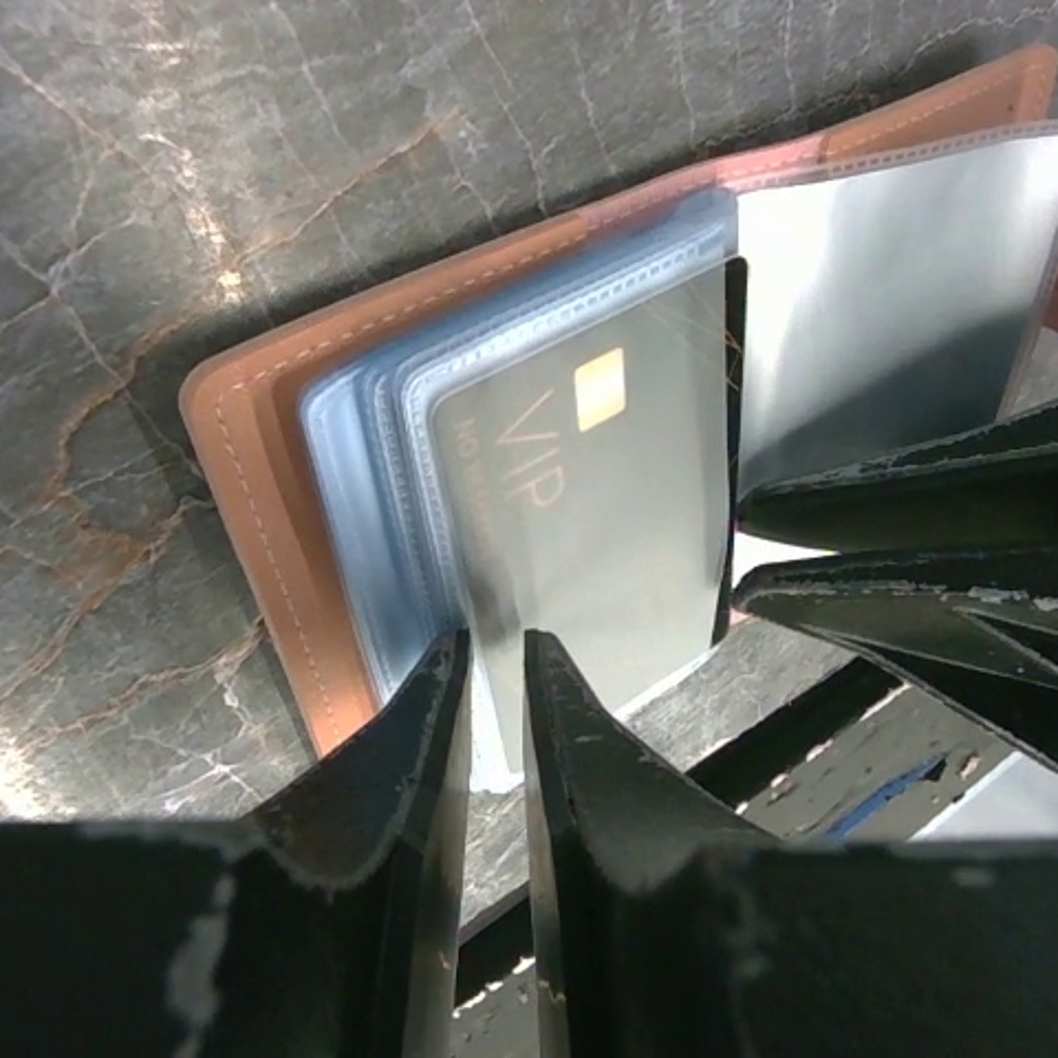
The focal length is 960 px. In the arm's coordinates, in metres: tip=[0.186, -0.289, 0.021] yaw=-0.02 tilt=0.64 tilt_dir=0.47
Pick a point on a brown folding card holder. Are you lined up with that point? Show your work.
Brown folding card holder: pixel (241, 395)
Spot straight below the gripper: (445, 602)
Offset right in the picture ≈ -0.031 m
Offset up in the picture ≈ 0.049 m
Picture right, in the arm's axes = (cos(yaw), sin(yaw)) = (cos(-0.02), sin(-0.02)) = (1.000, -0.020)
Picture up, in the arm's axes = (-sin(yaw), cos(yaw)) = (0.020, 1.000)
Move = offset right × picture right + offset up × picture up = -0.031 × (1.000, -0.020) + 0.049 × (0.020, 1.000) = (-0.030, 0.050) m
Target = tip + move = (0.186, -0.289) + (-0.030, 0.050) = (0.156, -0.239) m
Length of the move = √((-0.030)² + 0.050²) = 0.058 m
Lined up (within 0.02 m)? 0.058 ≥ 0.02, so no
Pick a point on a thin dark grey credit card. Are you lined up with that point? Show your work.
Thin dark grey credit card: pixel (585, 439)
Spot straight below the gripper: (445, 602)
Offset right in the picture ≈ 0.015 m
Offset up in the picture ≈ 0.032 m
Picture right, in the arm's axes = (cos(yaw), sin(yaw)) = (cos(-0.02), sin(-0.02)) = (1.000, -0.020)
Picture up, in the arm's axes = (-sin(yaw), cos(yaw)) = (0.020, 1.000)
Move = offset right × picture right + offset up × picture up = 0.015 × (1.000, -0.020) + 0.032 × (0.020, 1.000) = (0.016, 0.032) m
Target = tip + move = (0.186, -0.289) + (0.016, 0.032) = (0.202, -0.257) m
Length of the move = √(0.016² + 0.032²) = 0.036 m
Lined up (within 0.02 m)? 0.036 ≥ 0.02, so no
